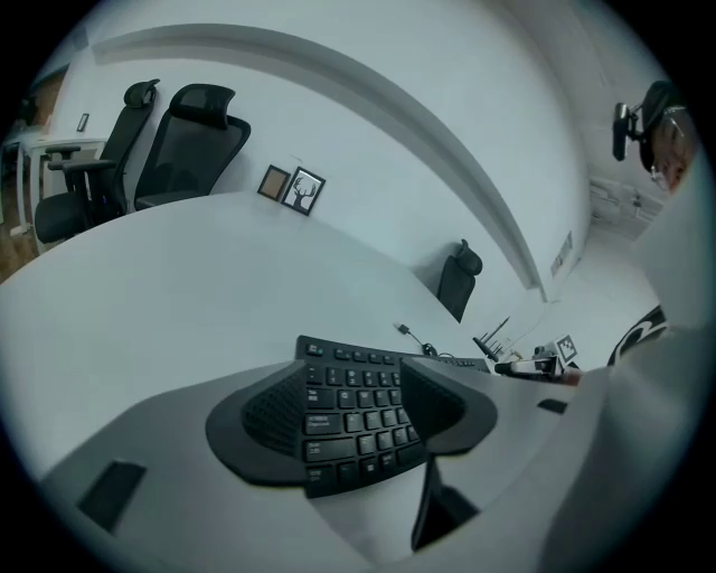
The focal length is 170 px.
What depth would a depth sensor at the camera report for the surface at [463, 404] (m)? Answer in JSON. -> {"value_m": 0.05}
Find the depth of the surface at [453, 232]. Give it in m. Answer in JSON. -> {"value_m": 1.04}
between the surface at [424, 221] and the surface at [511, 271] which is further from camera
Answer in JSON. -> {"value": "surface at [511, 271]"}
